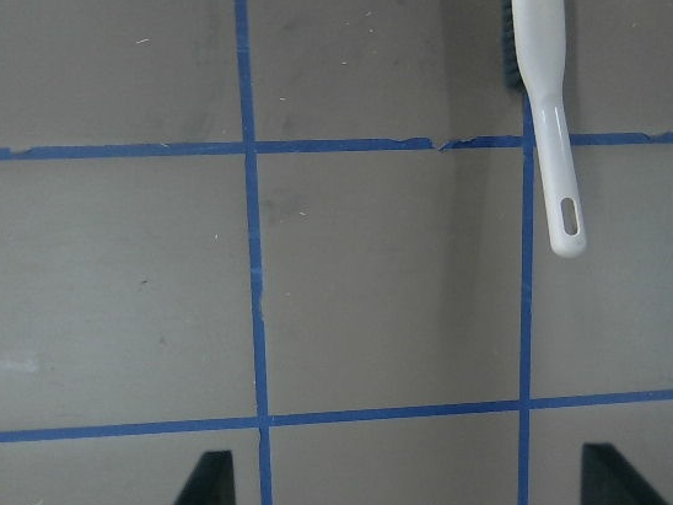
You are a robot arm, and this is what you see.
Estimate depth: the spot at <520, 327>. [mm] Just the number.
509
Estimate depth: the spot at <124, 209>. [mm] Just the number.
479
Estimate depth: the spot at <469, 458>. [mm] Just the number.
524
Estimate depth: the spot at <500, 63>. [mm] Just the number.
476
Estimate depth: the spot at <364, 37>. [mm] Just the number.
468
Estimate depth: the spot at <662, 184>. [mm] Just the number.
496
